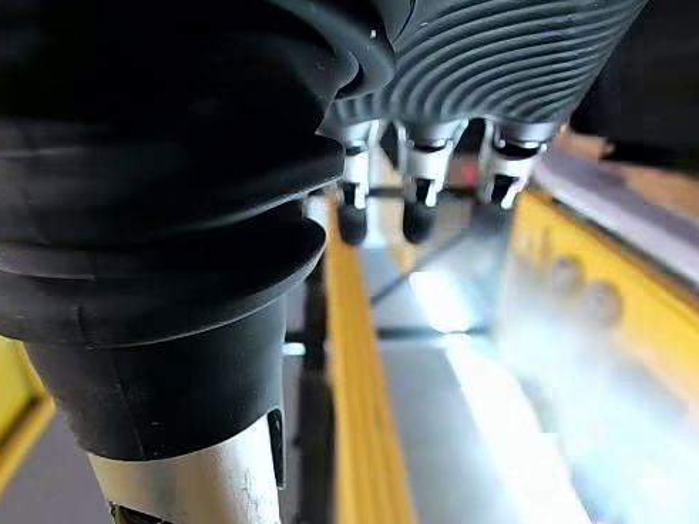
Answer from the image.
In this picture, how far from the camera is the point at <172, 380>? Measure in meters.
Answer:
0.064 m.
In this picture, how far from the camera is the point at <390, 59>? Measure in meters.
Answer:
0.076 m.
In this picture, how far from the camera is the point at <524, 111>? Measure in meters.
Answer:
0.118 m.
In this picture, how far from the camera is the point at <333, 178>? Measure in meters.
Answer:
0.075 m.
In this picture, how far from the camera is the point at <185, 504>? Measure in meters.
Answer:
0.071 m.
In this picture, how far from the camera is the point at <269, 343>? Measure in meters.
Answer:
0.073 m.
